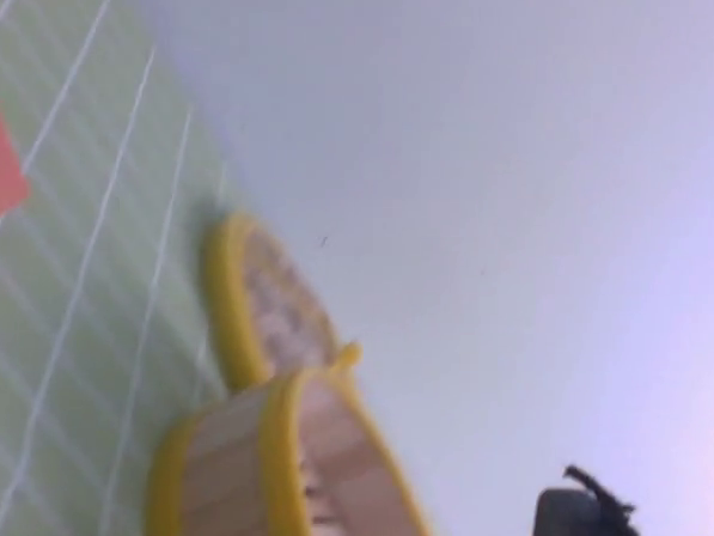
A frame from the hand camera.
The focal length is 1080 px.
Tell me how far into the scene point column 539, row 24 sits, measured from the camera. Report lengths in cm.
around 78.5 centimeters
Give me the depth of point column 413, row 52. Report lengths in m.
around 0.793 meters
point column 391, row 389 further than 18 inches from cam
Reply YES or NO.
YES
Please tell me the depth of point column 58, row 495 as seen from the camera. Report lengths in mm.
around 369 millimeters
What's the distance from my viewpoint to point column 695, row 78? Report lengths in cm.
around 80.4 centimeters
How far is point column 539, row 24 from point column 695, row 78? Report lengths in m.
around 0.120 meters
